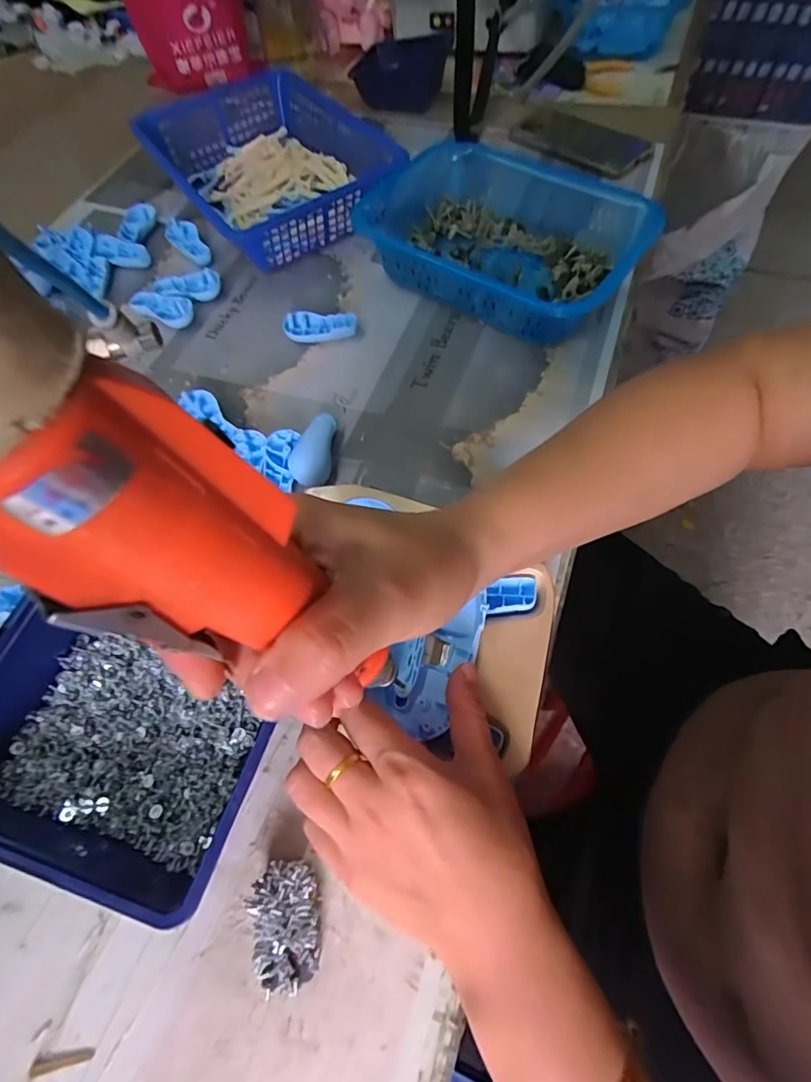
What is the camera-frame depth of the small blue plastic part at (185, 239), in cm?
56.2
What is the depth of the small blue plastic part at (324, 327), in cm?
48.6
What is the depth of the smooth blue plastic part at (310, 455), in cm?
41.5
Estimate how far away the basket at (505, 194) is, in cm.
49.6
